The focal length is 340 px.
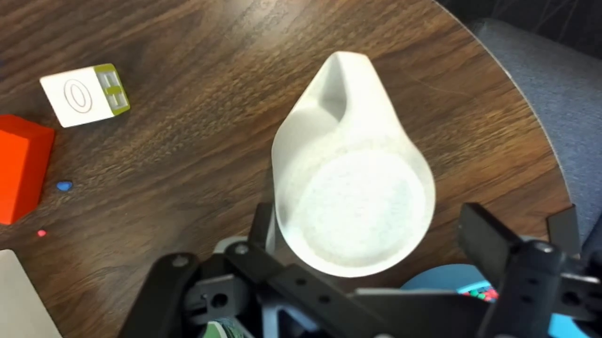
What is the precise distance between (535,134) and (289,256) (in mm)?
224

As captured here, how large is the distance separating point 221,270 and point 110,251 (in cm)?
20.4

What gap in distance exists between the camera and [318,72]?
0.24 meters

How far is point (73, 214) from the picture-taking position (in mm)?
259

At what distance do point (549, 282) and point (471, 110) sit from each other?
200 millimetres

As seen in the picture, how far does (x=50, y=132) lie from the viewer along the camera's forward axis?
0.23m

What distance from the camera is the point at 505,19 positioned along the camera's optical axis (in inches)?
52.18

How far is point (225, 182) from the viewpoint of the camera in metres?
0.26

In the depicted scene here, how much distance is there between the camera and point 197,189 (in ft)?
0.87

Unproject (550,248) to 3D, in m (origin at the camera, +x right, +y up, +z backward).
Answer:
(0.082, -0.026, -0.115)

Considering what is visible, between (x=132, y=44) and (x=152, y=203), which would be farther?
(x=152, y=203)

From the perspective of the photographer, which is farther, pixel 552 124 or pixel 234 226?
pixel 552 124

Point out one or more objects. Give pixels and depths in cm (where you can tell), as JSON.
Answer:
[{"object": "jug", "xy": [362, 207]}, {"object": "small white block", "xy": [77, 96], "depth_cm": 20.4}]

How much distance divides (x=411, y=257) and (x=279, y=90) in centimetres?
18.5

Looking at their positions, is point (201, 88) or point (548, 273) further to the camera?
point (201, 88)

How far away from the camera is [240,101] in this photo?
24.5 cm

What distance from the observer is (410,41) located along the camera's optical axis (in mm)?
244

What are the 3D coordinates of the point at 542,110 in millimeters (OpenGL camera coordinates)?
(707, 182, -1024)
